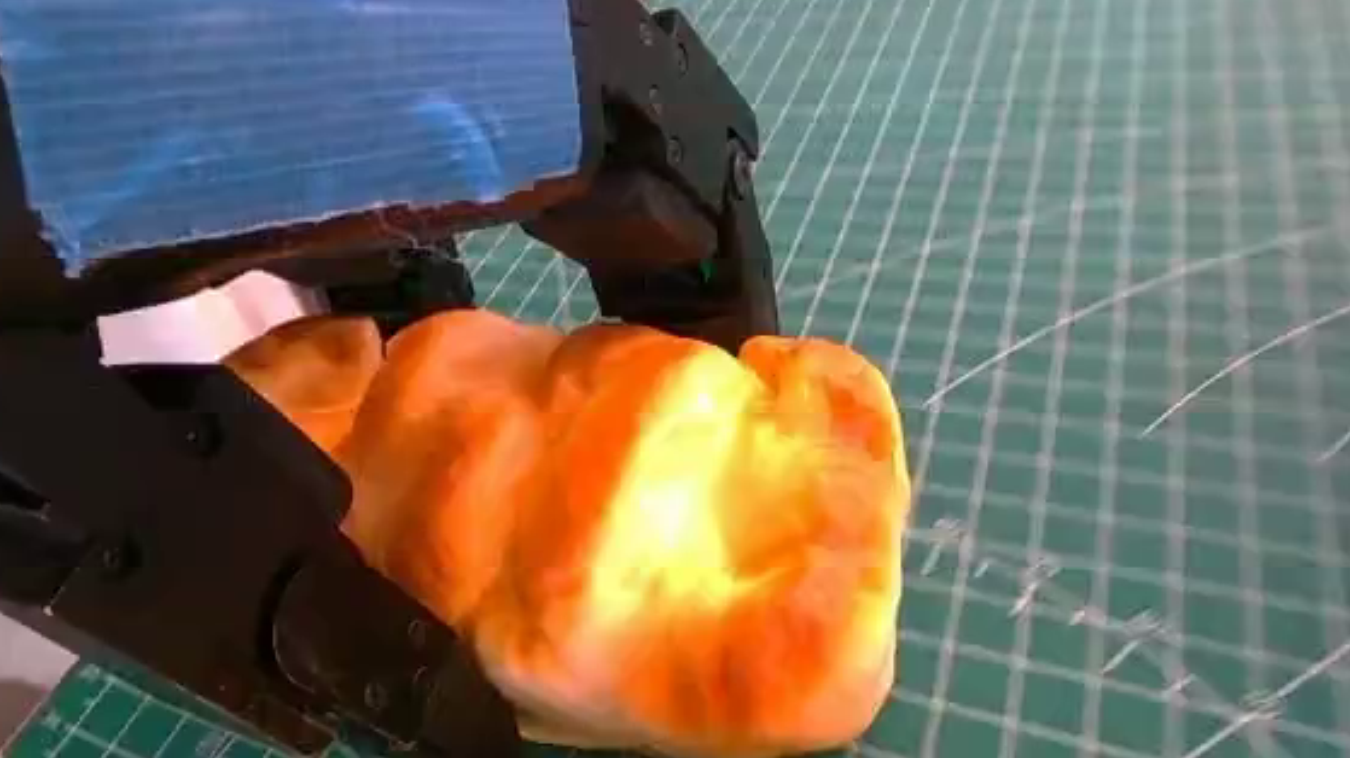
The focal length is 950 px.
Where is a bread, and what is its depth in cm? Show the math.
Location: (655, 522)
Endpoints: (589, 745), (625, 326)
Size in pixels = √((625 − 589)² + (745 − 326)²) = 421 px
Real size ≈ 5.4 cm
Distance from the camera = focal length × real size / size in pixels = 950 × 5.4 / 421 = 12.2 cm
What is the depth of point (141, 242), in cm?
5.9
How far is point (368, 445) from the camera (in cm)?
12.1
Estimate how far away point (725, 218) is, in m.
0.131
